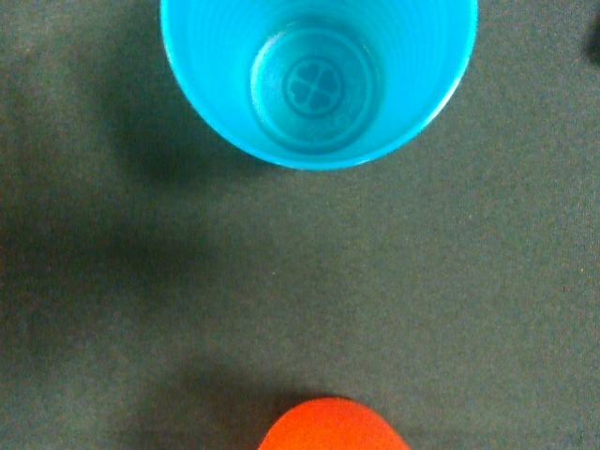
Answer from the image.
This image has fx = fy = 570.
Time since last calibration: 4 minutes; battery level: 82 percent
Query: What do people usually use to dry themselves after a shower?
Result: A towel
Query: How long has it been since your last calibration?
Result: It has been 4 minutes since my last calibration.
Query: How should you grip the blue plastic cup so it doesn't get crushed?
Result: Gently, with light pressure
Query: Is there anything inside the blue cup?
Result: No, the blue cup looks empty.
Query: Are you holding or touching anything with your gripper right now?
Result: No, I can't see my gripper holding or touching anything.
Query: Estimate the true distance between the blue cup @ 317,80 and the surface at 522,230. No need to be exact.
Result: In the real scene, the blue cup @ 317,80 and the surface at 522,230 are separated by 98 mm, point to point.
